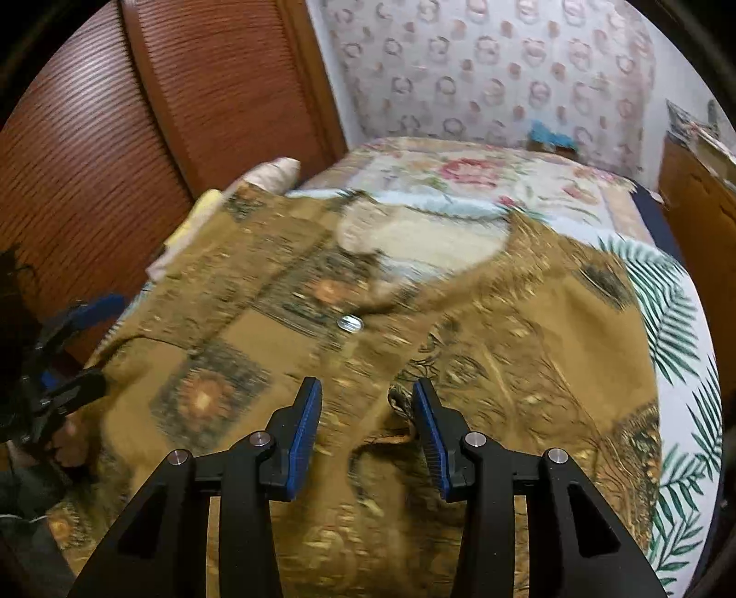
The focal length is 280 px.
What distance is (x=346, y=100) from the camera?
5.915ft

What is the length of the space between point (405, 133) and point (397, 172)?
115.0 centimetres

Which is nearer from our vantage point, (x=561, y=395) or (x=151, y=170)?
(x=561, y=395)

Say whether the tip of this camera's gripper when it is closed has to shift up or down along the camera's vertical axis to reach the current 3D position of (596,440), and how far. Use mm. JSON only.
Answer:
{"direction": "down", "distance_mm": 23}

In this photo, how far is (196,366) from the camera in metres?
0.159

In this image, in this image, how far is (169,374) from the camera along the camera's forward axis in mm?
157

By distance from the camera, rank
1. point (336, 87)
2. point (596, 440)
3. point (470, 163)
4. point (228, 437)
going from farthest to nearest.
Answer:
1. point (336, 87)
2. point (470, 163)
3. point (228, 437)
4. point (596, 440)

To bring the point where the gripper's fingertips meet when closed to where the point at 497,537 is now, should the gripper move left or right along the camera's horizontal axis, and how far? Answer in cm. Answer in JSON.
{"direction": "right", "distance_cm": 2.7}

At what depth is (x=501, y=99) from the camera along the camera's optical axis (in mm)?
1333

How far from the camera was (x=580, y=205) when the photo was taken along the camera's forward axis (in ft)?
2.321

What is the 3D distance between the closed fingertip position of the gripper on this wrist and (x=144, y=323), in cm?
20.4

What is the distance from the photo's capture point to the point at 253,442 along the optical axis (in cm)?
7.1

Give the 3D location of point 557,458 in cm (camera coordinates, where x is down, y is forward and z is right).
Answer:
(4.2, 6.1, 5.6)

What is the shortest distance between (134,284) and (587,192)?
5.128ft

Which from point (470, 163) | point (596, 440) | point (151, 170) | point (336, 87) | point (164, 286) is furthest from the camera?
point (336, 87)

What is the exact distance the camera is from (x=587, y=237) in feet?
1.932

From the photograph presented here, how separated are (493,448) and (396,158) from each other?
51.40 inches

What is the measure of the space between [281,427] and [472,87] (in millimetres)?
2133

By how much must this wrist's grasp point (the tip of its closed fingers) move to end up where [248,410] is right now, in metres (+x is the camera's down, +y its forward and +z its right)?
(0.013, 0.003, -0.061)

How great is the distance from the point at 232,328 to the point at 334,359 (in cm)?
8.1

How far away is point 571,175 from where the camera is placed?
846mm

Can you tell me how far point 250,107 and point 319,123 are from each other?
1.362 ft

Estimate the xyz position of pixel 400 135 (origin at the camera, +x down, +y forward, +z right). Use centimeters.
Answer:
(-136.5, 187.5, 26.4)

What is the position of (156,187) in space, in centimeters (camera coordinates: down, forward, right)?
(-37.9, 62.4, -62.8)

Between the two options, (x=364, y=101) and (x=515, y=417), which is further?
(x=364, y=101)

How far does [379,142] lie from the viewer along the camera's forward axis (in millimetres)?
1299

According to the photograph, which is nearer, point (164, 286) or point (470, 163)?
point (164, 286)
